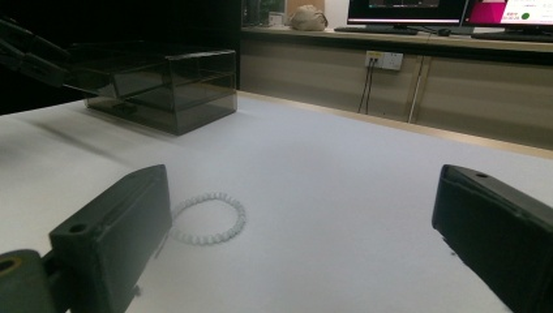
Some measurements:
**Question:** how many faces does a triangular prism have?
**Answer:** five faces

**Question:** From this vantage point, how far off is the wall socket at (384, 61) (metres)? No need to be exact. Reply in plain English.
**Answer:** The camera is 1.4 m from the wall socket at (384, 61).

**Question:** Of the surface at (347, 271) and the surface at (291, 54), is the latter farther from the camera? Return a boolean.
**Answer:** True

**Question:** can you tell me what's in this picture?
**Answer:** a robot gripper is open over a white table with a pale ring-shaped item and a see-through dark box on it, and there are screens on a desk in the background.

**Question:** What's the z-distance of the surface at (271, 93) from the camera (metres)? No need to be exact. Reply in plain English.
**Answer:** Depth: 1.8 m.

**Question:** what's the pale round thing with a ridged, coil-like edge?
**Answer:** a ring-shaped band, maybe a bracelet or hair tie

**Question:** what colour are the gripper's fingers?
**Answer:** the gripper's fingers are black.

